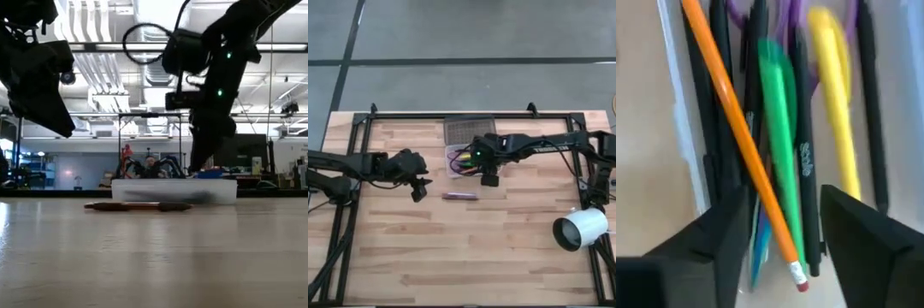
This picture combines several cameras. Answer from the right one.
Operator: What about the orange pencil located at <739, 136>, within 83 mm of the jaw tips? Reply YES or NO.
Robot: YES
